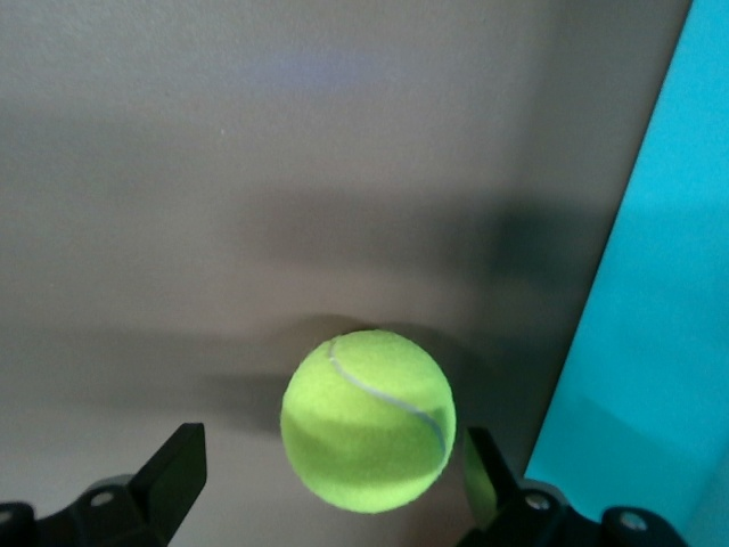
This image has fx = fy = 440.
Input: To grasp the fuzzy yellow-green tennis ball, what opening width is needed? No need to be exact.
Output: 6 cm
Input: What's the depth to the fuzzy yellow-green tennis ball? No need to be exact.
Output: 15 cm
